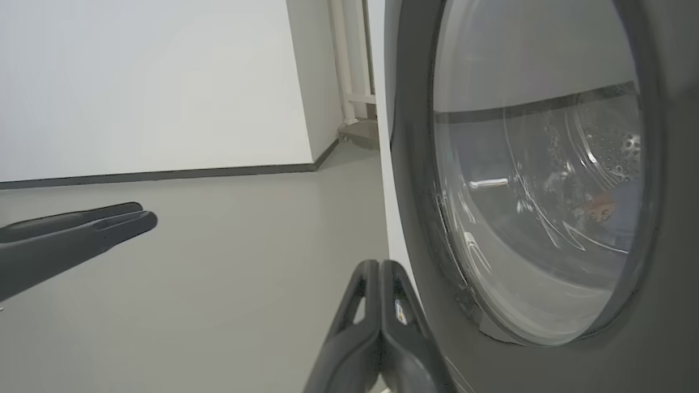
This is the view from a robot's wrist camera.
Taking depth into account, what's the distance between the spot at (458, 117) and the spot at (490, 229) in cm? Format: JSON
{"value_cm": 11.9}

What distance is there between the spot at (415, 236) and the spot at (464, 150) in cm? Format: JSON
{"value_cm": 11.1}

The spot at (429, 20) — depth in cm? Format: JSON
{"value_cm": 38.3}

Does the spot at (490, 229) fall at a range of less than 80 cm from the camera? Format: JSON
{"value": true}

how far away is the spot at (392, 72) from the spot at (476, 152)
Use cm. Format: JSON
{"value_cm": 12.5}

